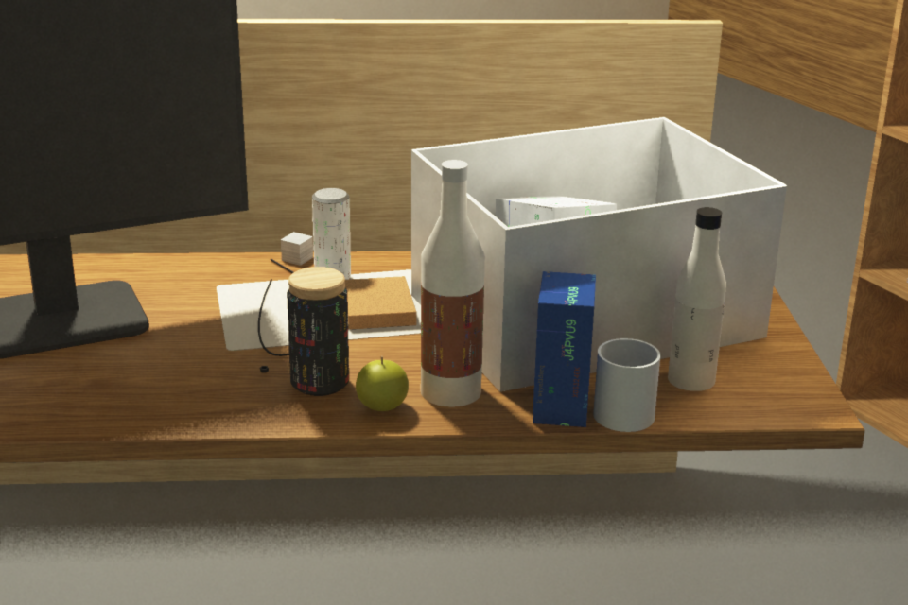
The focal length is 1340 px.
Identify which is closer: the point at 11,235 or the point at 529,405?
the point at 529,405

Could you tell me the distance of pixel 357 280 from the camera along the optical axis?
6.274 ft

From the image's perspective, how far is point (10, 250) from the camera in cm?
239.8

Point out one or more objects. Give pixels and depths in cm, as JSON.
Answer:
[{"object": "box", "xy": [564, 349], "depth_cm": 155.9}, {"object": "can", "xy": [332, 230], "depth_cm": 190.2}]

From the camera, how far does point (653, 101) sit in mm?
2342

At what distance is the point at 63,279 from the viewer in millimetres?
1817

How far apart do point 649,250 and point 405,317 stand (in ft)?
1.166

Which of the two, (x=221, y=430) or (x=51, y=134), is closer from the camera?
(x=221, y=430)

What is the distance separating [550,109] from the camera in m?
2.338

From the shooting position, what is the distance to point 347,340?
1653 millimetres

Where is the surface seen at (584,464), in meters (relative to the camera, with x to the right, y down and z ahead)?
(0.261, 0.323, 2.666)

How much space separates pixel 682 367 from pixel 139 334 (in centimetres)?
71.9

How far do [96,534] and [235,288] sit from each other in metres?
0.780

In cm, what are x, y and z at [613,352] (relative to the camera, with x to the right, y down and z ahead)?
(19.3, 6.0, 162.4)

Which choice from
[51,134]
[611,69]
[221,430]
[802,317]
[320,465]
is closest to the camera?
[221,430]

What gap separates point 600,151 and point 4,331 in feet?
2.838

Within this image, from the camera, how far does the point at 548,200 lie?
5.967ft

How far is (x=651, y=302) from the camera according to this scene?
1.711 metres
